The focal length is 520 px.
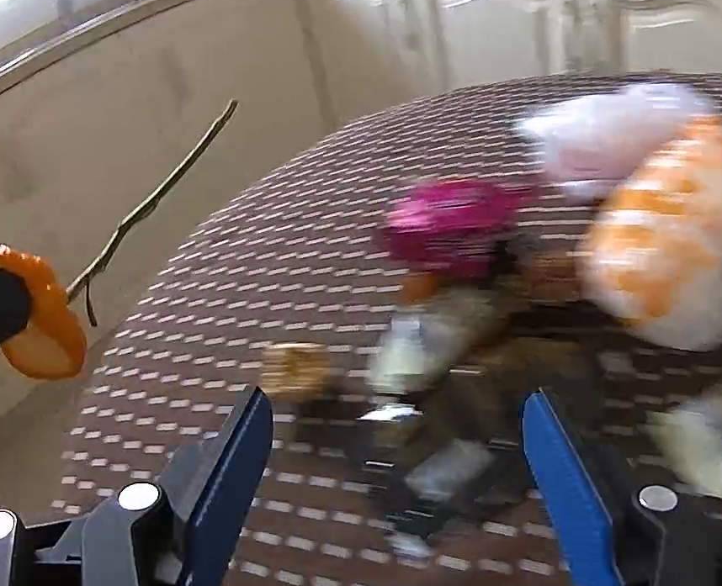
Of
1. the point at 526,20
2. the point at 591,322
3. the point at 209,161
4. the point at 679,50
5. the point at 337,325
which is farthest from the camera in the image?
the point at 209,161

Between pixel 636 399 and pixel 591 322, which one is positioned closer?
pixel 636 399

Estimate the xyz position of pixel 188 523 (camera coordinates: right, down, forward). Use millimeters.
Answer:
(-28, 37, 74)

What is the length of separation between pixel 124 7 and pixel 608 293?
4.260 feet

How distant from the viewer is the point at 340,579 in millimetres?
136

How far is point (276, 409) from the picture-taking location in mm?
191

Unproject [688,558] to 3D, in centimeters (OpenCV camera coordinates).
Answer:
(4.5, 3.8, 5.5)

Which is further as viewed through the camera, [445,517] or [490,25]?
[490,25]

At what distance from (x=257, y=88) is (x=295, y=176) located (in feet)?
3.58

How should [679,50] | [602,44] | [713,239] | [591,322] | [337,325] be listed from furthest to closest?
[602,44], [679,50], [337,325], [591,322], [713,239]

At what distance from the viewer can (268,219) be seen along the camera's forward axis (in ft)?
0.97

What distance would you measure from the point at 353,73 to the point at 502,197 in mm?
1232

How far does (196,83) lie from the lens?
3.817 ft

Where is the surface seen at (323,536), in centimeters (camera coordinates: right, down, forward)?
(-1.2, 7.5, 14.8)

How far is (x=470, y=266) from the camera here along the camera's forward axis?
185 mm

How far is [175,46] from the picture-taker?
1081mm

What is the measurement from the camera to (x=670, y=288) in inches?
5.74

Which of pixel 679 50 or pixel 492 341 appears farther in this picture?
pixel 679 50

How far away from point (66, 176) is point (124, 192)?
0.16 meters

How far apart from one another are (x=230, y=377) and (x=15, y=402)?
127.3 cm

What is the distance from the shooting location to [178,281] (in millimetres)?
269

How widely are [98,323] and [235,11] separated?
2.838 ft

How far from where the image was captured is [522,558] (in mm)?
129
